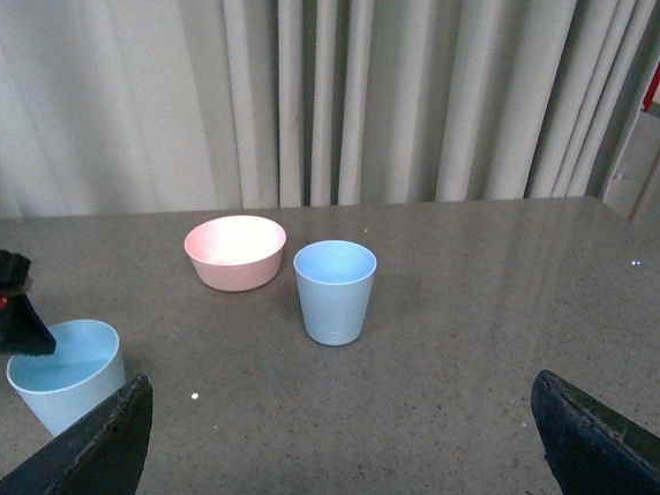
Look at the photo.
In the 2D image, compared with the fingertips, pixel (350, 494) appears lower.
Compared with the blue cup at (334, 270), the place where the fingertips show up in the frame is lower.
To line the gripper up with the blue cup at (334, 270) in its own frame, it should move 2.2cm right and 15.3cm down.
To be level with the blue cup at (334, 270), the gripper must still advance 33.4cm.
